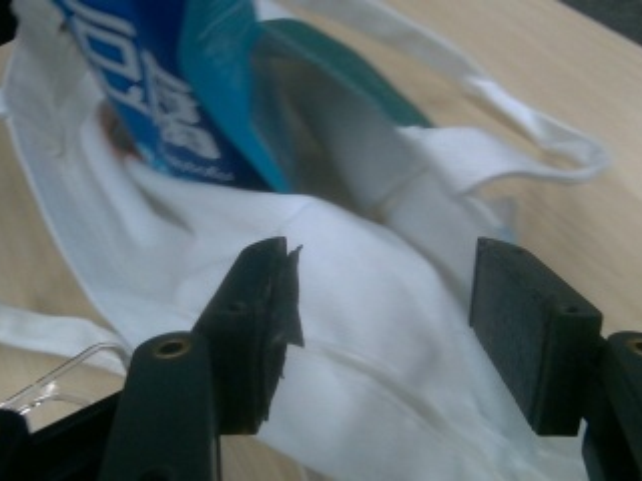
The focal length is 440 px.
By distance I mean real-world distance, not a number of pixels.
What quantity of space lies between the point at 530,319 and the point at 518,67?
31.4cm

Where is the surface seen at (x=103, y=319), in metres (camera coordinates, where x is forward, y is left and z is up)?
(0.273, 0.133, -0.049)

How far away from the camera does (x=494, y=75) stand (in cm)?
32.6

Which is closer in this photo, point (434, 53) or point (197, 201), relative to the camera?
point (197, 201)

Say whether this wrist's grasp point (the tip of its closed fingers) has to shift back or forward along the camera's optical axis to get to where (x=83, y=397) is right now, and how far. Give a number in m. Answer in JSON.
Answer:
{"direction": "forward", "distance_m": 0.140}

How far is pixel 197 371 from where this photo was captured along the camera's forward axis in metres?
0.061

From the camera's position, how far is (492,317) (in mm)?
91

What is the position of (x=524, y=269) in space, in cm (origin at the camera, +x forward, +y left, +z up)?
(8.3, -4.0, -0.6)

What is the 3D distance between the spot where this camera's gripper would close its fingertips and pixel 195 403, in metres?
0.065

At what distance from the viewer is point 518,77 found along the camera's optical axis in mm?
322

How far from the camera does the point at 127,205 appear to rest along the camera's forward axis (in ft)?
0.713

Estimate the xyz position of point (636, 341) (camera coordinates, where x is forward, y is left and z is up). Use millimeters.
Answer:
(65, -49, -16)

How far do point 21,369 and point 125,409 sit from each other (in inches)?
10.51

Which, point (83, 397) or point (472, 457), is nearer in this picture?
point (472, 457)

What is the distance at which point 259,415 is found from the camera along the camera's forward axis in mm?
74

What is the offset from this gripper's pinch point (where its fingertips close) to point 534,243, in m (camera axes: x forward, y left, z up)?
(0.146, -0.116, 0.005)

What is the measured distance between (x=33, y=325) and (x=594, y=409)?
289 millimetres

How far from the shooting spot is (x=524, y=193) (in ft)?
0.902

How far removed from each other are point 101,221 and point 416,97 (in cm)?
23.1

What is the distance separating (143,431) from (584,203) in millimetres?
288

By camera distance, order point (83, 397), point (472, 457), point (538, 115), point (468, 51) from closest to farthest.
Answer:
1. point (472, 457)
2. point (83, 397)
3. point (538, 115)
4. point (468, 51)

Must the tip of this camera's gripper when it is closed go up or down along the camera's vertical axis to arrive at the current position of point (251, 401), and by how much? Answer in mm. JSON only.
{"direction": "down", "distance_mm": 20}

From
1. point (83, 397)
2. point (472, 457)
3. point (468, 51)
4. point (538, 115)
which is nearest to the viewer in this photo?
point (472, 457)

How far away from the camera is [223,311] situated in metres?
0.071

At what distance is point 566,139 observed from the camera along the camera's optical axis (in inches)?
11.44

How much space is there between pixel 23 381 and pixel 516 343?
0.286 metres
